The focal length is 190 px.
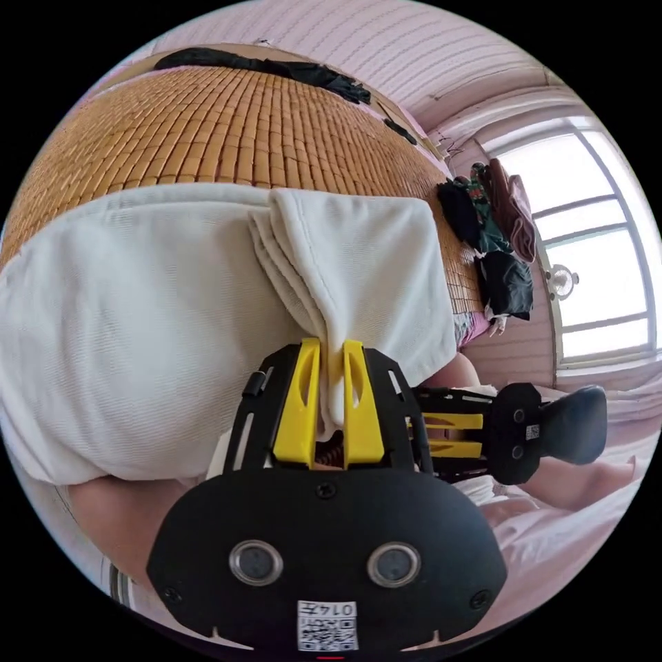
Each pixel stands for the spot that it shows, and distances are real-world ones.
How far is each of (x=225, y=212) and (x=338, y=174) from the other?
291 mm

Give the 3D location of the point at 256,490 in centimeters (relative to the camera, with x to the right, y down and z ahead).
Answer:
(-2.3, 4.5, 4.4)

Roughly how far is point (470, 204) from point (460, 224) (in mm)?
119

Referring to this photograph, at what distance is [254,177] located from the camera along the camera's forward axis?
0.215m

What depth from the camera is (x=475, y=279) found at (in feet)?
2.319

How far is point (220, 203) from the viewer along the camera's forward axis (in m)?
0.158

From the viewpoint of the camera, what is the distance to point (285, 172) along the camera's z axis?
0.250 metres

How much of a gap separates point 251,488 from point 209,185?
0.858ft

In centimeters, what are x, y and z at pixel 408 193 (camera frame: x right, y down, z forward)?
(23.3, -44.5, 47.8)

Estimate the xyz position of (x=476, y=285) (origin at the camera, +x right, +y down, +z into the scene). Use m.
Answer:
(0.626, -0.227, 0.699)

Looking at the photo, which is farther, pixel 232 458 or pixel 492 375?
pixel 492 375

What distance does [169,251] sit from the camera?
0.129 m

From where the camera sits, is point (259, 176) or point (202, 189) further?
point (259, 176)

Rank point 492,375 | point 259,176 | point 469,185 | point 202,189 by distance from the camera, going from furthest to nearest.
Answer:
point 492,375, point 469,185, point 259,176, point 202,189

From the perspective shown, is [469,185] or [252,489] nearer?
[252,489]

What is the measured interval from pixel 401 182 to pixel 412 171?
0.209 metres

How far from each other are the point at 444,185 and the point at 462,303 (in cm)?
58.7

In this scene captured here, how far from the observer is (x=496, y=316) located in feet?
2.307

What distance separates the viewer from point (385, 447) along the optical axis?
0.063 metres

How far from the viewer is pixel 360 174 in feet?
1.197

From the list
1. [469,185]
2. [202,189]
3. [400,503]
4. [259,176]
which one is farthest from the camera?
[469,185]

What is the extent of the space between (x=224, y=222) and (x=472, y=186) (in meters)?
0.974

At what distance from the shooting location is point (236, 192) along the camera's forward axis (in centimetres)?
16.6
